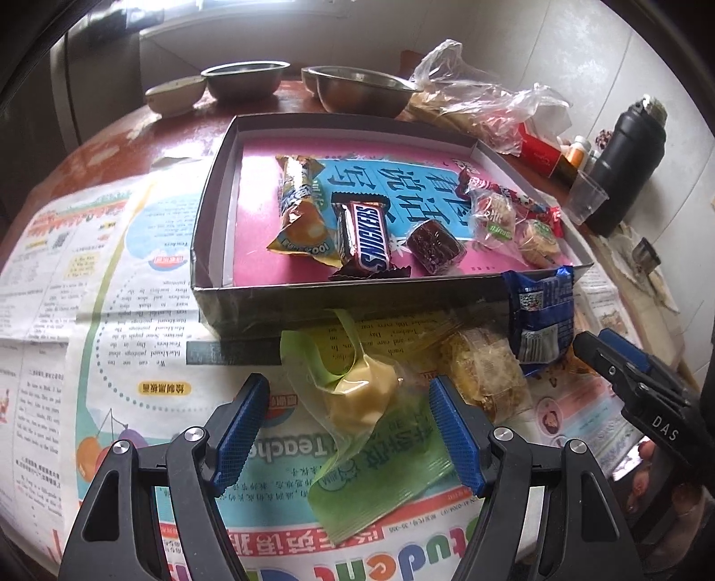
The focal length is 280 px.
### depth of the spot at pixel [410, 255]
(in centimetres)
17.3 centimeters

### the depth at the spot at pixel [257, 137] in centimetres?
23.1 centimeters

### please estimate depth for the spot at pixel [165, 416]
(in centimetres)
10.1 centimeters

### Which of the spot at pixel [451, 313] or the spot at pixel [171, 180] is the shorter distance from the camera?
the spot at pixel [451, 313]

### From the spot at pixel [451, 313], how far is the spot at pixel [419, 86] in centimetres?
39.4 centimeters

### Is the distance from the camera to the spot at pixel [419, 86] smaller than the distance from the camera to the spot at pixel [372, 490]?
no

